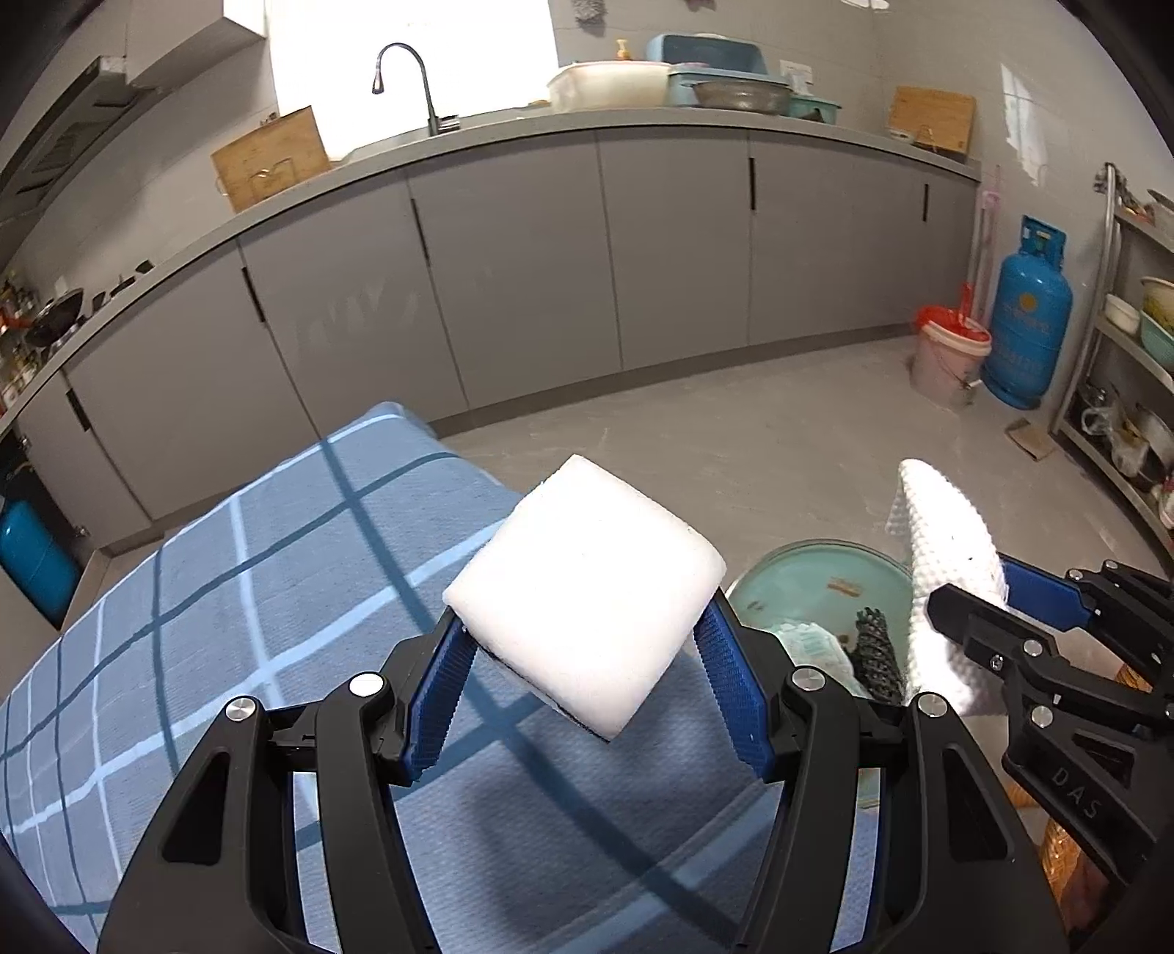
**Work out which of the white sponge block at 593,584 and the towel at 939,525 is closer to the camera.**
The white sponge block

